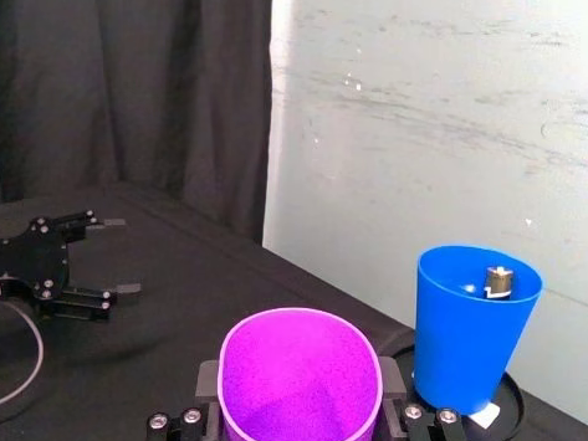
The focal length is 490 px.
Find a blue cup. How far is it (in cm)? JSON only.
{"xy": [468, 331], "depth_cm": 24.3}
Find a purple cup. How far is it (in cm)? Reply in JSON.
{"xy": [300, 370], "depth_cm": 16.7}
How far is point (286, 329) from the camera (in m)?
0.164
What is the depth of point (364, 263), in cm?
93.3
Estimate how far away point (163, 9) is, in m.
0.813
